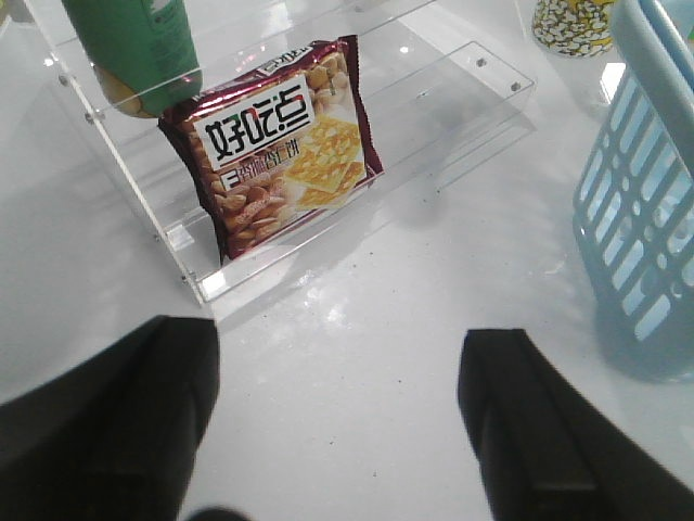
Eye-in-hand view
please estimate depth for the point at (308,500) 31.4 centimetres.
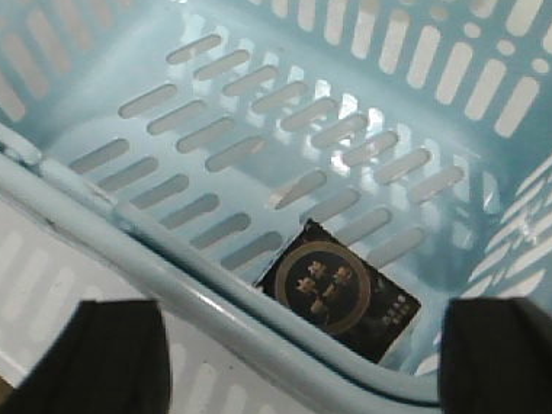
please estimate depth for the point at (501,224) 38.6 centimetres.
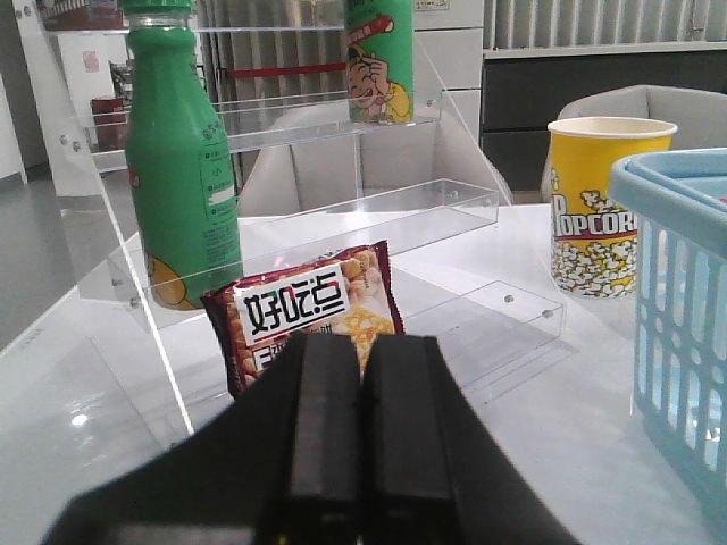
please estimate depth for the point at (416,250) 75.4 centimetres.
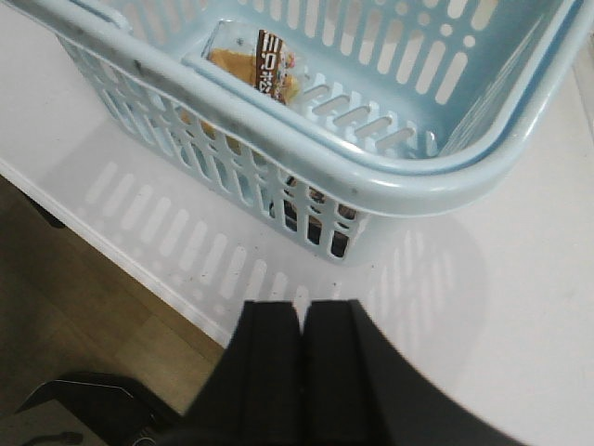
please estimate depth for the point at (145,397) 106.0 centimetres.
